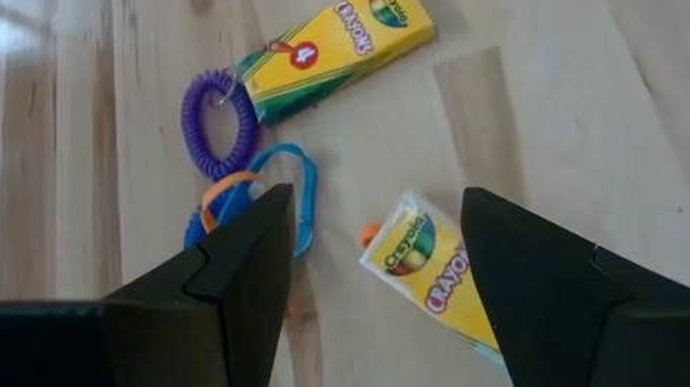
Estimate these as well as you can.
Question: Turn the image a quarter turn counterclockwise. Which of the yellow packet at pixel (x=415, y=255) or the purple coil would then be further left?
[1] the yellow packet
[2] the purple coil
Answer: 2

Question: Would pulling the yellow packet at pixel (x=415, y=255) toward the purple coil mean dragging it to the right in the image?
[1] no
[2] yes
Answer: 1

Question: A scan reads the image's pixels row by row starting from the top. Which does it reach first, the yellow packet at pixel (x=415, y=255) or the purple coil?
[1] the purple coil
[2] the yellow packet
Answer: 1

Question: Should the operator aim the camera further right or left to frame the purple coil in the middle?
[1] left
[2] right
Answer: 1

